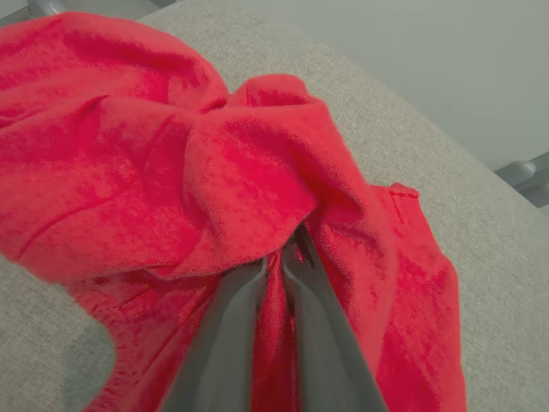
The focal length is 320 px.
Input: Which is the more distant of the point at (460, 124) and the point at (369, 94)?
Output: The point at (460, 124)
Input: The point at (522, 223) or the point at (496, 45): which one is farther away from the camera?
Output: The point at (496, 45)
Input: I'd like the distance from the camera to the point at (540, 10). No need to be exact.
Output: 38 centimetres
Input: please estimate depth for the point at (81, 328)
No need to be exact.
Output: 13 centimetres
